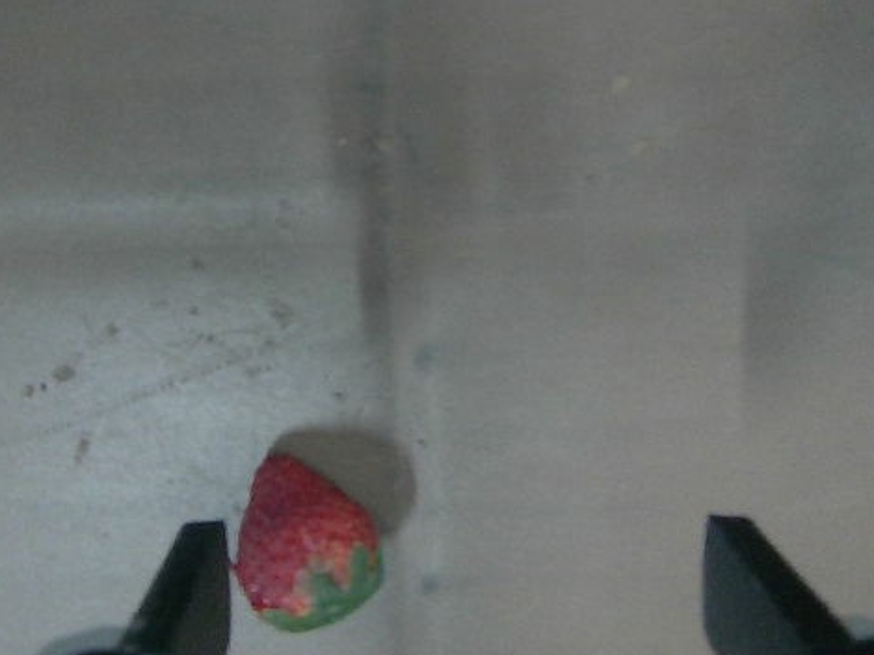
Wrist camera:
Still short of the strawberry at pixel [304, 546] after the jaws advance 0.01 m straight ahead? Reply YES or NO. YES.
